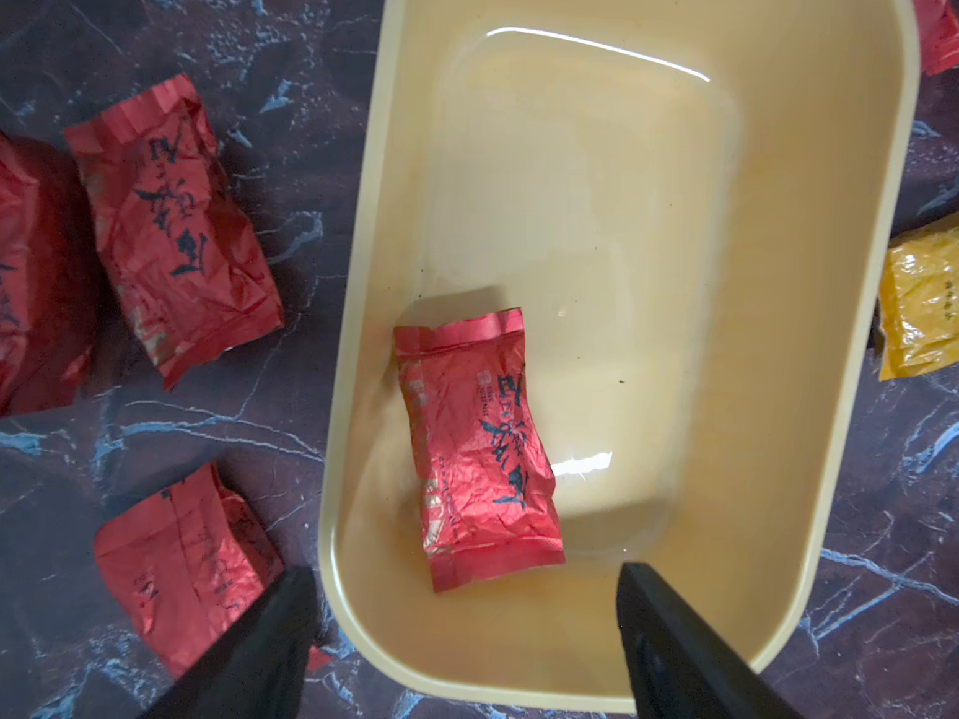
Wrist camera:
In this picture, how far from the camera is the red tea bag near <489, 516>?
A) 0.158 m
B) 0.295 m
A)
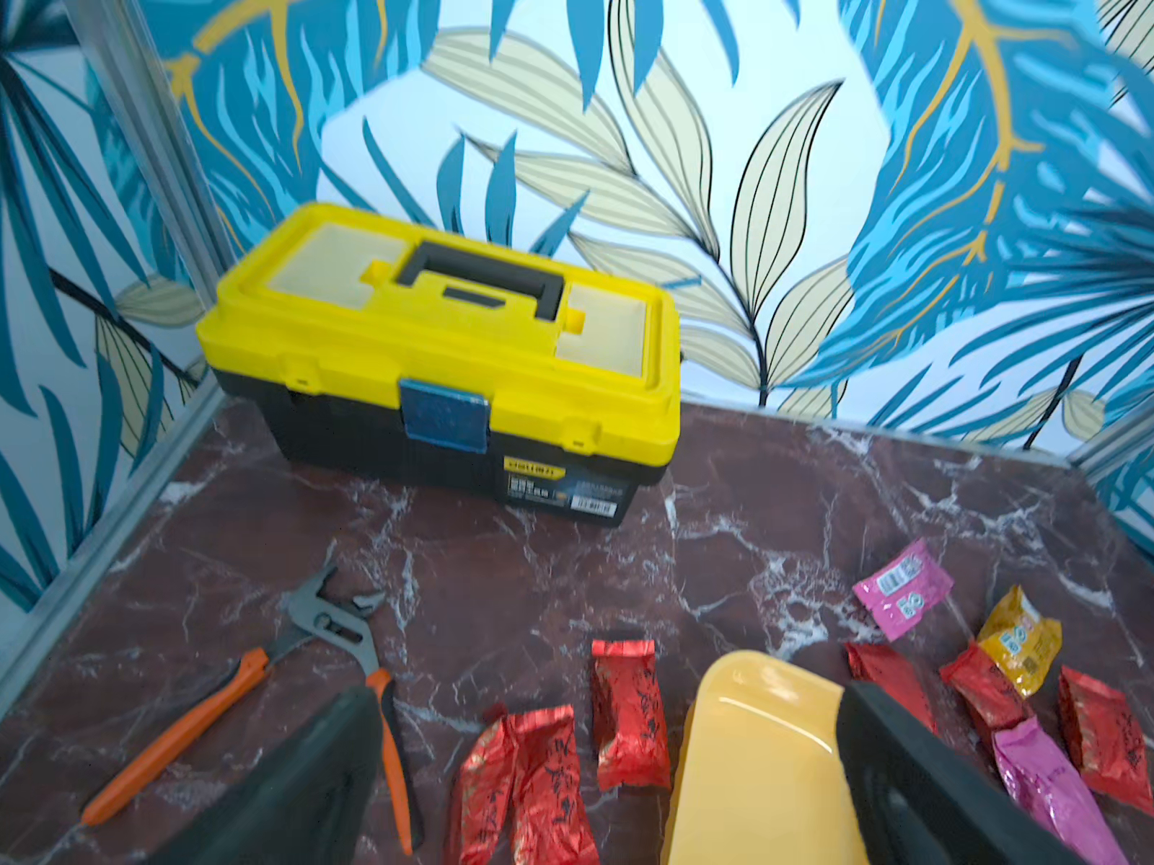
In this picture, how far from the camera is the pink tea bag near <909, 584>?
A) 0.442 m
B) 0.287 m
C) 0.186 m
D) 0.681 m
A)
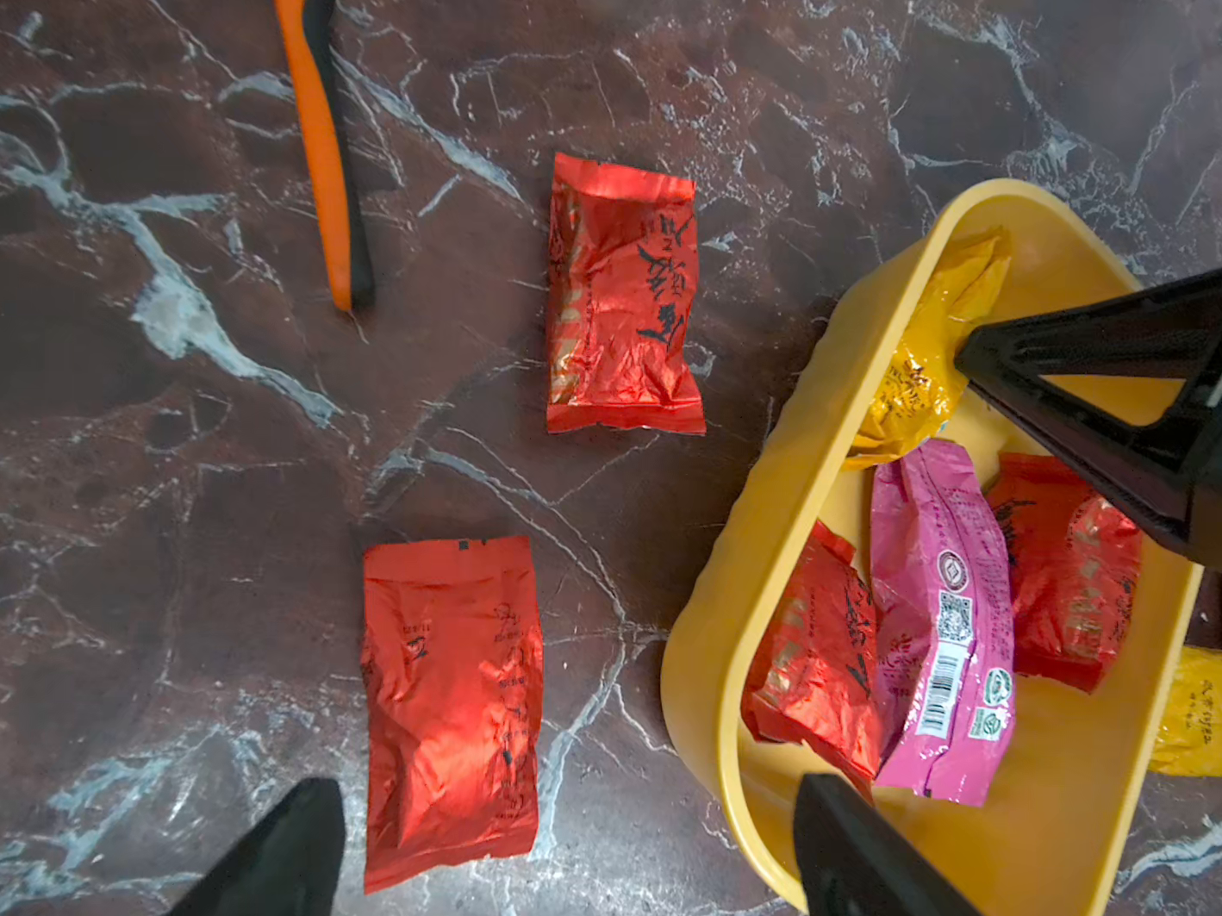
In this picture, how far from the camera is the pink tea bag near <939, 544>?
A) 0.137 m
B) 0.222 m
B)
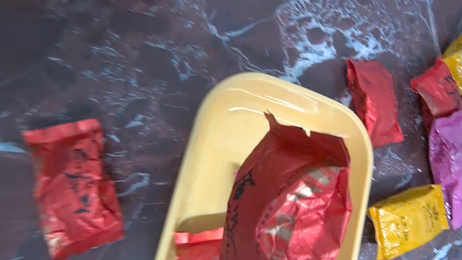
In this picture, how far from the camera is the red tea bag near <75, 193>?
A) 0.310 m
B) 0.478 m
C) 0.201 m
C)
